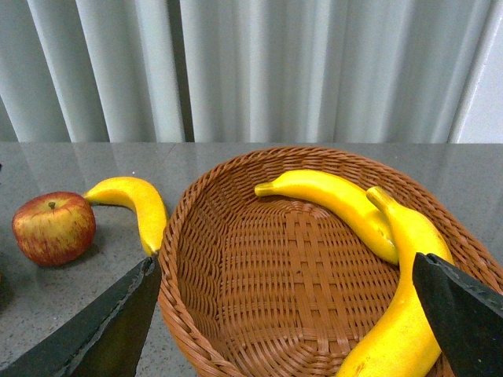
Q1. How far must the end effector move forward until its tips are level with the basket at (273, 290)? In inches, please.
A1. around 4.8in

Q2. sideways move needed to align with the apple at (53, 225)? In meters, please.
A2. left: 0.202m

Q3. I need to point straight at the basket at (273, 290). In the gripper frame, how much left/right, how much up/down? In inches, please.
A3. right: 0.4in; down: 5.7in

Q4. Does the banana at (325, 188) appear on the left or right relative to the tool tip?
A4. right

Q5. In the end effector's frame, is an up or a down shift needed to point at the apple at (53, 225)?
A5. down

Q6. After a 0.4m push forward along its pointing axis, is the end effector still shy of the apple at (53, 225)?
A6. nope

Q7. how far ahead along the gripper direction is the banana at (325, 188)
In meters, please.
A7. around 0.245m

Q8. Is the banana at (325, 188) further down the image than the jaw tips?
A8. nope

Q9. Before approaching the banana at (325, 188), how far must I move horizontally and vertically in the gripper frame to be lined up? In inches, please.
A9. right: 3.0in; down: 4.4in

